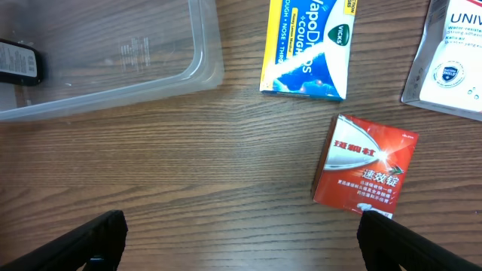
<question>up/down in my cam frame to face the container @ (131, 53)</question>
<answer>Up</answer>
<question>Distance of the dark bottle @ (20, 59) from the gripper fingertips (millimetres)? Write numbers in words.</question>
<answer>Three hundred sixty-five millimetres</answer>
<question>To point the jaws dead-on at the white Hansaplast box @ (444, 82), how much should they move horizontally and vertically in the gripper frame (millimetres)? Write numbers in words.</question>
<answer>Right by one hundred sixty-eight millimetres and up by twenty-eight millimetres</answer>
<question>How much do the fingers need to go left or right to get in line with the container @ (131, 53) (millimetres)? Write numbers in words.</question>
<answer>Left by one hundred thirty-six millimetres</answer>
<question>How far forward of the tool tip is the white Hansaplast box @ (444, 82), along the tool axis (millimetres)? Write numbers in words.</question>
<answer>One hundred twenty-eight millimetres</answer>
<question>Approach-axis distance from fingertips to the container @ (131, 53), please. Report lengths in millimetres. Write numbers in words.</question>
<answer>Two hundred forty-six millimetres</answer>
